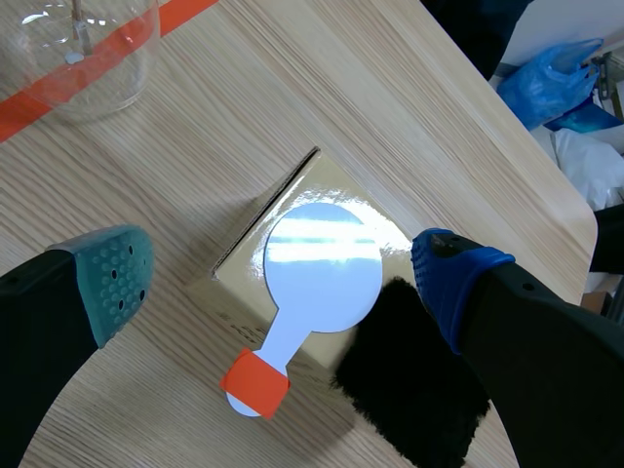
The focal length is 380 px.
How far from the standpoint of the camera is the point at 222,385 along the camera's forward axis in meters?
0.17

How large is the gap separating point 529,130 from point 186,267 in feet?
6.28

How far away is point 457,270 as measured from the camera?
0.10 metres

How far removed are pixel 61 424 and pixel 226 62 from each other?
11.24 inches

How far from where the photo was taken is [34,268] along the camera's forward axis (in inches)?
3.21

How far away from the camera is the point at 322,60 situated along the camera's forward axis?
0.37m

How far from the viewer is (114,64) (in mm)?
276

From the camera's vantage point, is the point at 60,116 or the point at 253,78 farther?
the point at 253,78

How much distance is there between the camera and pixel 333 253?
0.684 ft

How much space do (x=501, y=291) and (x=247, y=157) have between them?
25.8 cm

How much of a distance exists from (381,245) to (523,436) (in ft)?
0.49

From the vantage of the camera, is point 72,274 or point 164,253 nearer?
point 72,274

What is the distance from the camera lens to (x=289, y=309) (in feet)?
0.63

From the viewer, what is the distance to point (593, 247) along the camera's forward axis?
51.5 cm

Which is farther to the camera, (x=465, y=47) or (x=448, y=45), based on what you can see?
(x=465, y=47)

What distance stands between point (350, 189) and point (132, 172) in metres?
0.16

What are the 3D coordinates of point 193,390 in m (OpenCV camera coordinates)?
(-0.085, 0.108, 0.258)

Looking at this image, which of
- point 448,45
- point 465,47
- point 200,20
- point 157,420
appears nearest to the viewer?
point 157,420

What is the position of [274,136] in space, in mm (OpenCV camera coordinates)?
(-37, -81, 327)

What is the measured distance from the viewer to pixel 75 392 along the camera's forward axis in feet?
0.75

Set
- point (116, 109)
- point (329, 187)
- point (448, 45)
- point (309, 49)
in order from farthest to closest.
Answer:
point (448, 45) > point (309, 49) > point (116, 109) > point (329, 187)

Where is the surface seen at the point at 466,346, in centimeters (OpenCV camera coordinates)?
(3.9, 3.0, 9.9)

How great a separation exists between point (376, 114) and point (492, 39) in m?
0.31
